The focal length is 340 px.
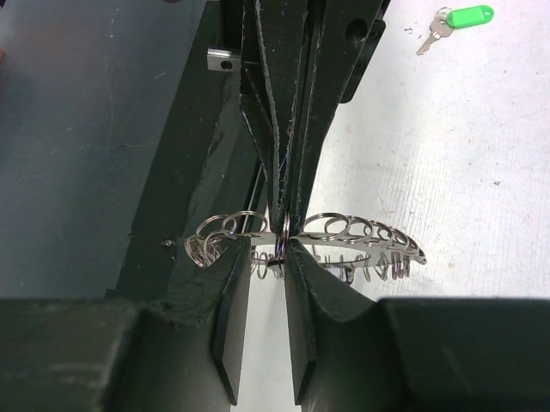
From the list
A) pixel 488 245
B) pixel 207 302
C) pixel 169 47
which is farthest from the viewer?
pixel 169 47

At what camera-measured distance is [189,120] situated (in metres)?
0.424

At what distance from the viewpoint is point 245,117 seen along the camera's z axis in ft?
0.556

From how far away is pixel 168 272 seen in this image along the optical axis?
0.384 m

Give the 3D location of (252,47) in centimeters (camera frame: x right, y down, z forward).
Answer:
(-0.9, -6.9, 14.8)

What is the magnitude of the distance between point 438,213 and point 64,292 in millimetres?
438

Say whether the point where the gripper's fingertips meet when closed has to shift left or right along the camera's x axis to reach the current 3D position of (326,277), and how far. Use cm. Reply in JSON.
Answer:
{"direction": "right", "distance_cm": 1.8}

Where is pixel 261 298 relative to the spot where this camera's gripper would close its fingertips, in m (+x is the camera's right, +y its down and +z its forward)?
(-0.009, 0.080, 0.209)

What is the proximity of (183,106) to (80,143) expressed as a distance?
0.507 feet

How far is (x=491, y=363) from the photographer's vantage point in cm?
3.0

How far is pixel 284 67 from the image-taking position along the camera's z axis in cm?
12.0

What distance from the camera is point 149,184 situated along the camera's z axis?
1.364 feet

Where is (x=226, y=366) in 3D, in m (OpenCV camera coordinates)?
(-0.009, 0.032, 0.067)

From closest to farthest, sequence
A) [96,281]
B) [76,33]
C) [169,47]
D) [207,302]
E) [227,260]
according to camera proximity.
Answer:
[207,302] < [227,260] < [96,281] < [169,47] < [76,33]

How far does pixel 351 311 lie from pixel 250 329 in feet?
0.999

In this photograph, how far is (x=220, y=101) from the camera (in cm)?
42.0

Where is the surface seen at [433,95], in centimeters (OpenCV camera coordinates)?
(17.3, -11.8, 36.3)

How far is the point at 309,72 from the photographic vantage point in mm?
122

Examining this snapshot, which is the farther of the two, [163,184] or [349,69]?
[163,184]

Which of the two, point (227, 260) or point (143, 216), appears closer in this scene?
point (227, 260)

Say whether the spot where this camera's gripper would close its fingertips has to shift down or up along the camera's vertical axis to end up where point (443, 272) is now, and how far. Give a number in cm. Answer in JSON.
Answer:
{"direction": "down", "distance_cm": 4.6}

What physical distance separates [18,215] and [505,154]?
0.591 metres

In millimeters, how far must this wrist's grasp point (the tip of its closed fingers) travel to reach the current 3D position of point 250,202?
237

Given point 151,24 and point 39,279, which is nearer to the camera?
point 39,279

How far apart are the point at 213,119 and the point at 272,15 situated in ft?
1.032

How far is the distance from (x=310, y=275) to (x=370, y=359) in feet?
0.215

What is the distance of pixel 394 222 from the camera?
1.125 feet
